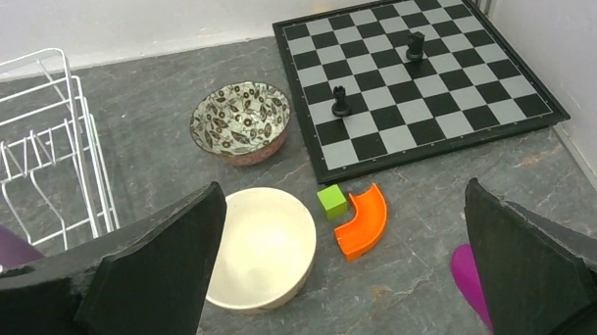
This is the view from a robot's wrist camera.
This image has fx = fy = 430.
<question>From the camera's spot, on which side of the purple scoop located at (464,267) should I tell someone to look for the orange curved block located at (360,233), right or left?</question>
<answer>Left</answer>
<question>Cutting the photo along a vertical line between the purple scoop located at (464,267) and the orange curved block located at (360,233), which half, left or right, would the orange curved block located at (360,233) end up in?</question>
<answer>Left</answer>
